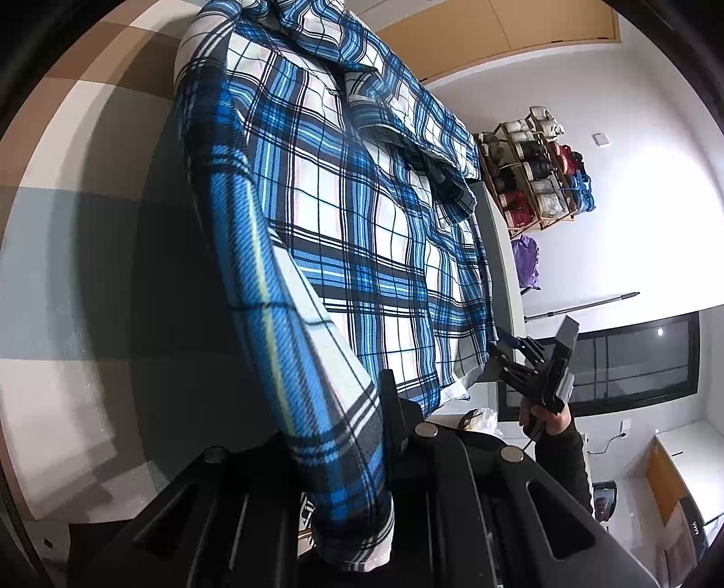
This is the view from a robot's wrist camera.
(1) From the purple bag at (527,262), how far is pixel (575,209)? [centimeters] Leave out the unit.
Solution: 38.7
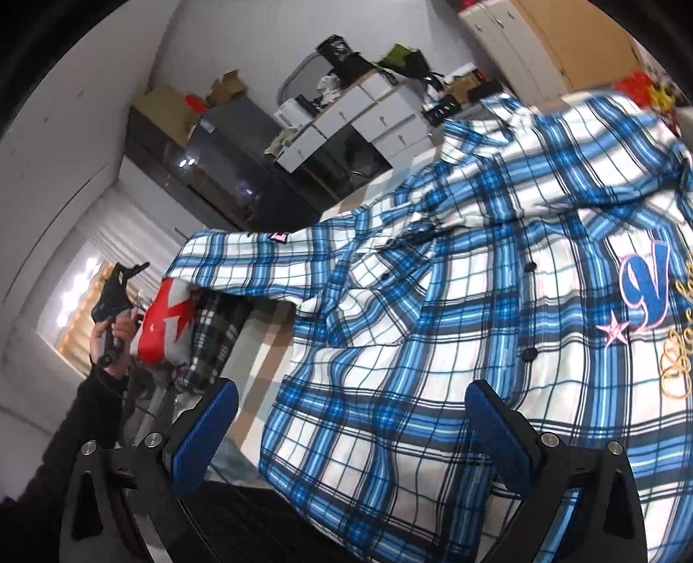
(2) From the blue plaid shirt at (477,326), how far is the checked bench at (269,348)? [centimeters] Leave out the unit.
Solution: 36.8
